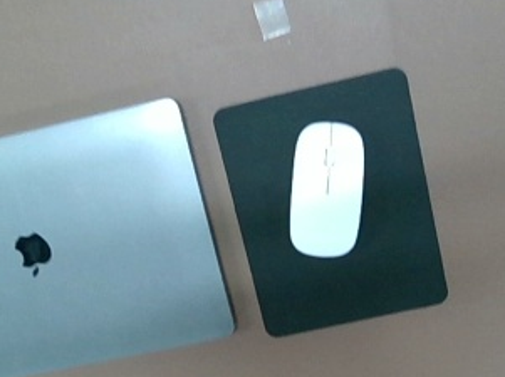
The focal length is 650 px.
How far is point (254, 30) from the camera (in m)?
0.53
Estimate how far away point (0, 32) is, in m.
0.53
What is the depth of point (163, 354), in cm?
58.6
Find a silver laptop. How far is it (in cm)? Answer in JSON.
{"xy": [51, 248], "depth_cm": 56.0}
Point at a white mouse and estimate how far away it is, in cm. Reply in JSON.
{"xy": [329, 151], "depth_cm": 53.5}
